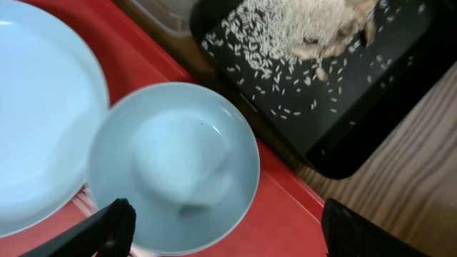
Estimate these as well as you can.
Is a right pan the correct fix for the plate at column 53, row 84 being off-centre? Answer in JSON.
=> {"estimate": "no"}
From which side should air be blown at the plate at column 53, row 84 to move it toward the photo's middle, right or left? Answer in JSON.
=> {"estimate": "left"}
